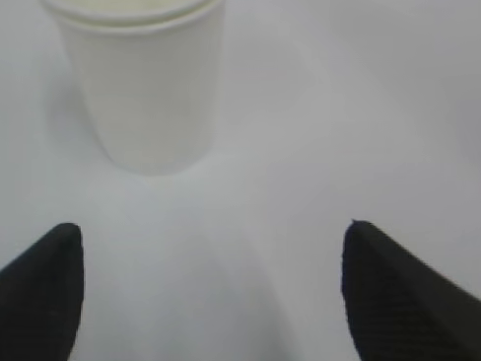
Give the distance from the end effector fingertips to the paper cup @ (140, 43). Measure in metres. -> 0.07 m.
